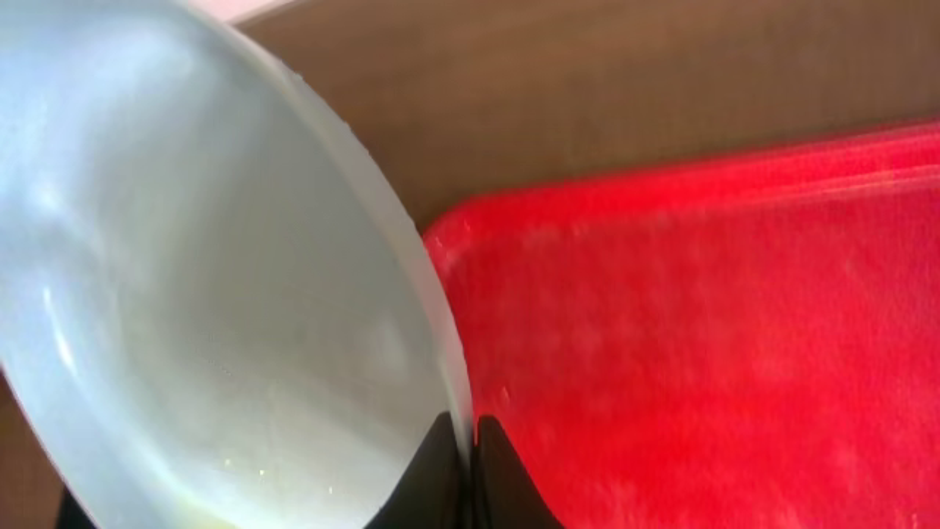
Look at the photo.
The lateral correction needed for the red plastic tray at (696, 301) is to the right.
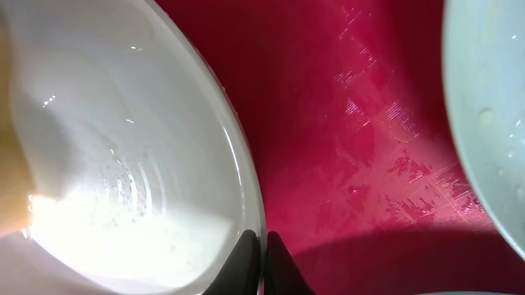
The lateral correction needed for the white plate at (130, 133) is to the left.
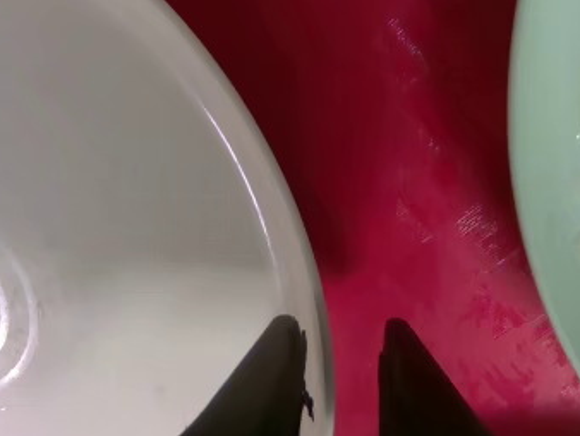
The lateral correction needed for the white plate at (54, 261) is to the left.
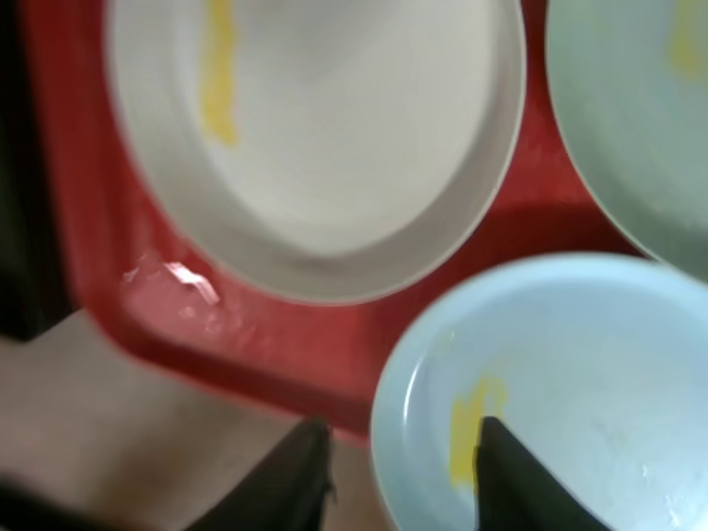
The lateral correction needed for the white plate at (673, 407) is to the right.
